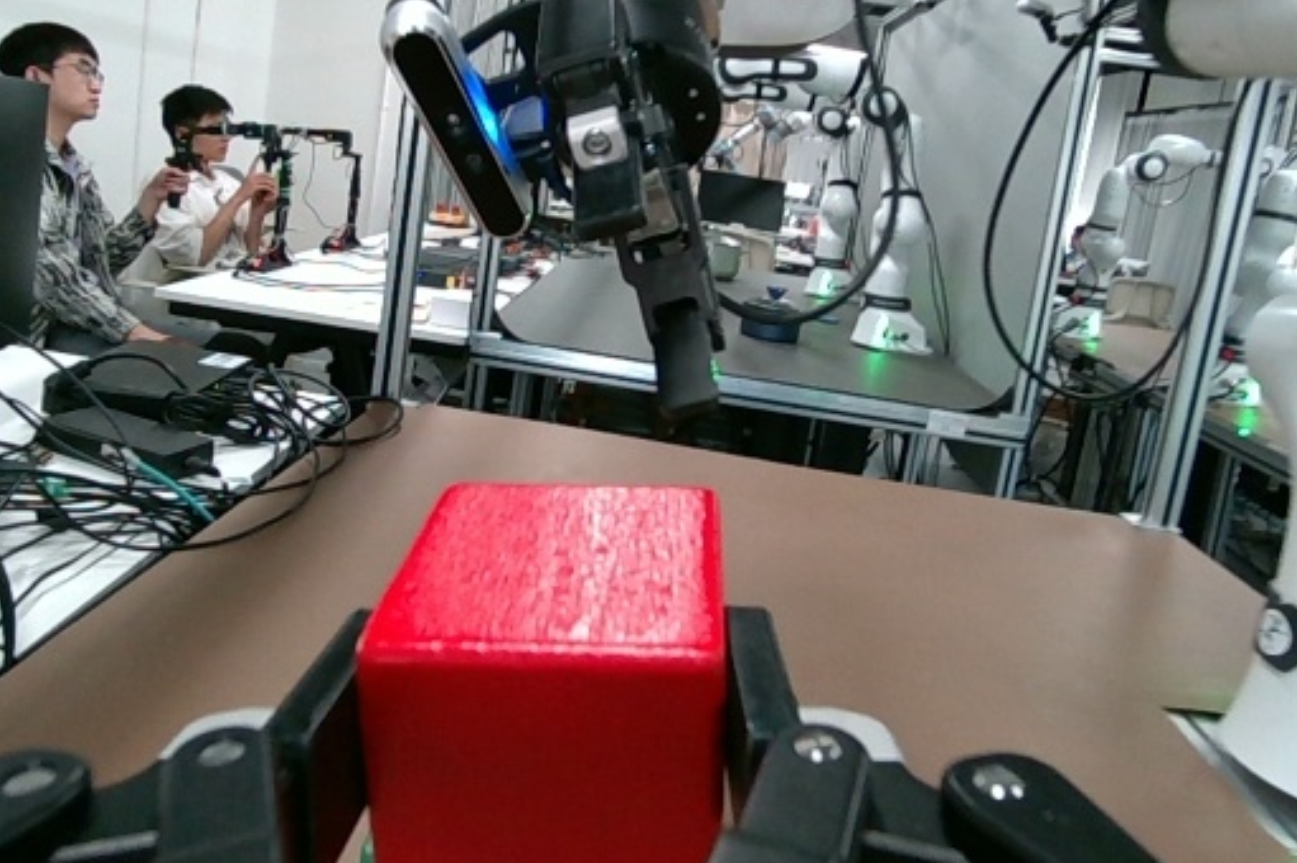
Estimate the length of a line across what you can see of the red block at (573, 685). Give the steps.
Real span ≈ 4.9 cm
Edge pixels: (359, 685), (724, 685)
Span in the image = 724 − 359 = 365 px
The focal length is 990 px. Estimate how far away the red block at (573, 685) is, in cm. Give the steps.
Depth = focal length × real span / span in the image = 990 × 4.9 / 365 = 13.3 cm
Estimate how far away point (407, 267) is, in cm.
148.0
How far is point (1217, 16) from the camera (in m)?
0.644
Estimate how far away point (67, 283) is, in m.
2.075
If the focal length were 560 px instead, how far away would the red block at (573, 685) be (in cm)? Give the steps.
Depth = focal length × real span / span in the image = 560 × 4.9 / 365 = 7.5 cm
